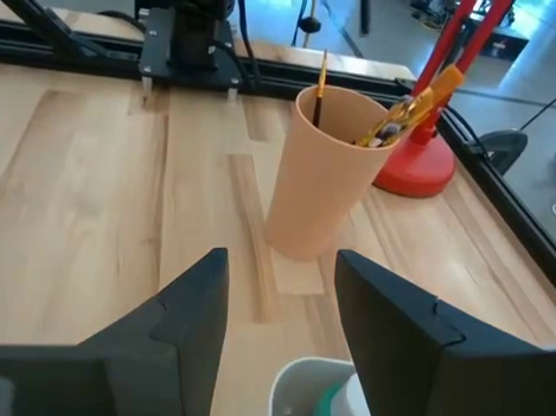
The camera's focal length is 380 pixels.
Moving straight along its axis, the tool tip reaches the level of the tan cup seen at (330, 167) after 154 mm.
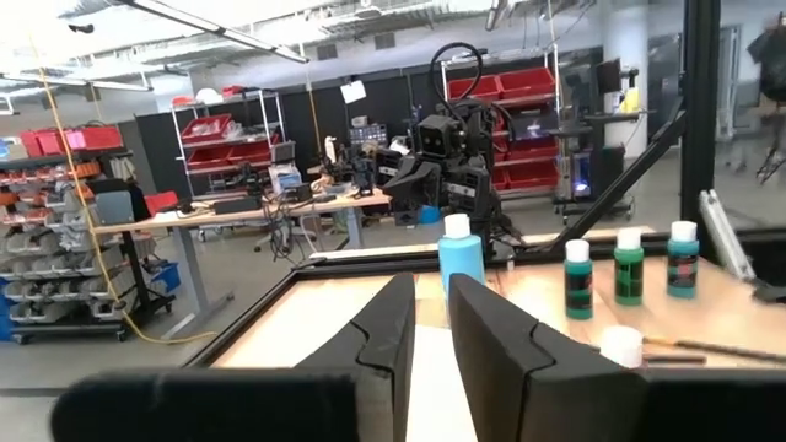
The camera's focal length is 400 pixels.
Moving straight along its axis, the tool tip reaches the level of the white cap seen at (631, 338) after 207 mm.
